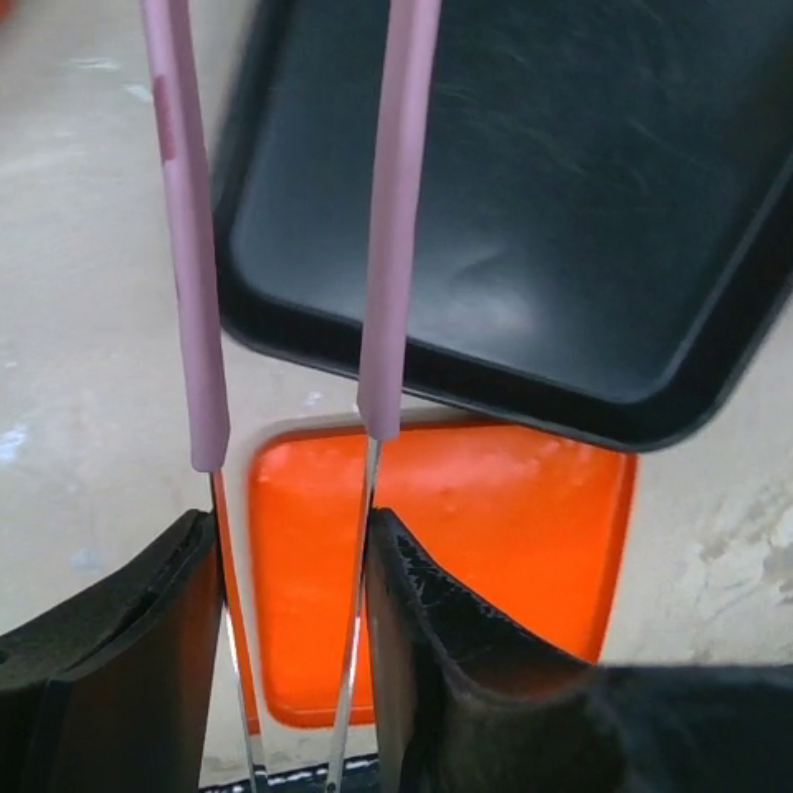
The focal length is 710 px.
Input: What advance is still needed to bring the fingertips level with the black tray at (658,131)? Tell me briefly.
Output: Estimated 18.8 cm.
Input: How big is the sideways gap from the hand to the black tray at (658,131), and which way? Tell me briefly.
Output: Just about 13.9 cm to the right.
